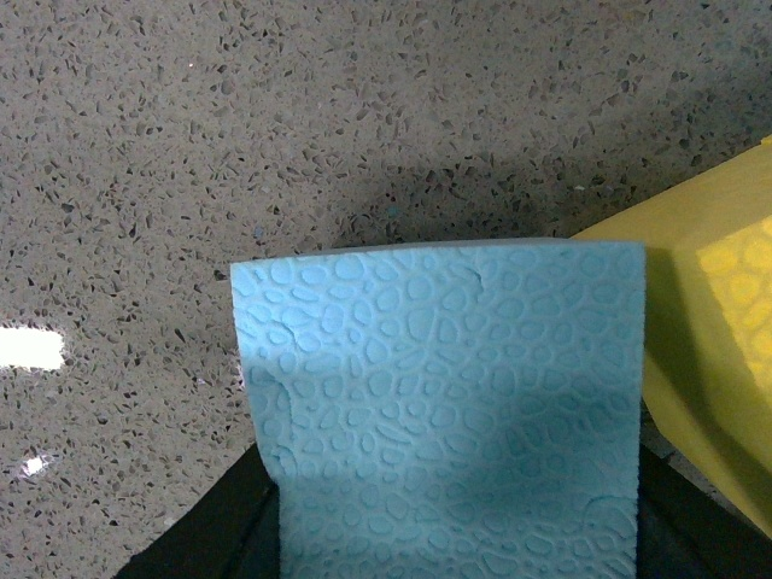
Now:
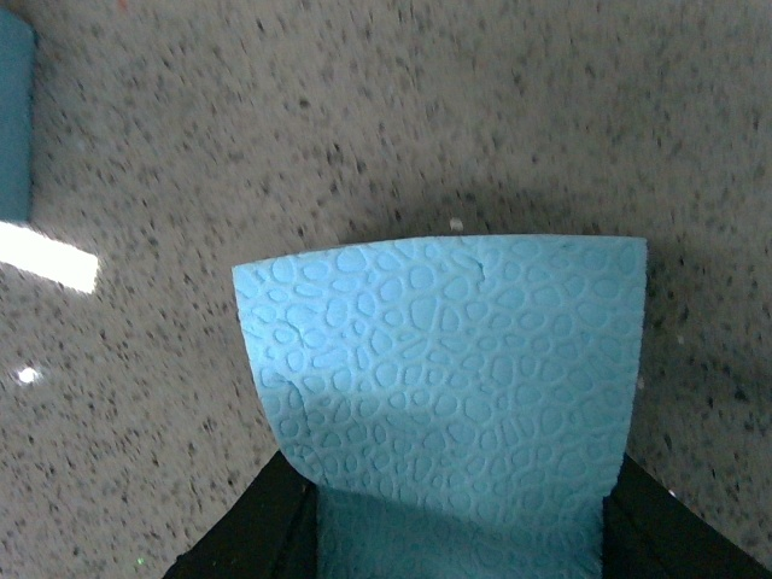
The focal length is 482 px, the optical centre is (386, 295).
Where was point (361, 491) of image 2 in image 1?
moved
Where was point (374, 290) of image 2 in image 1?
moved
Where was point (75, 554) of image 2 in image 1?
out of view
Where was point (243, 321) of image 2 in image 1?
moved
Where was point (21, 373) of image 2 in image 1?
out of view
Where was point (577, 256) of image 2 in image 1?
moved
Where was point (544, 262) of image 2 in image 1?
moved
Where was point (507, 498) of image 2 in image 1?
moved
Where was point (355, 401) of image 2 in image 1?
moved
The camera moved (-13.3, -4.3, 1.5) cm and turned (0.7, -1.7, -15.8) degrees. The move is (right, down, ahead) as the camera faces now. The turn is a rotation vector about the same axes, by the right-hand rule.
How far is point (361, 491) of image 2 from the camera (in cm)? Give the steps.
In image 1: it moved, so can't triangulate
Estimated depth ~ 7.2 cm
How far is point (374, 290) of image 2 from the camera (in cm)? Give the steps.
In image 1: it moved, so can't triangulate
Estimated depth ~ 6.7 cm
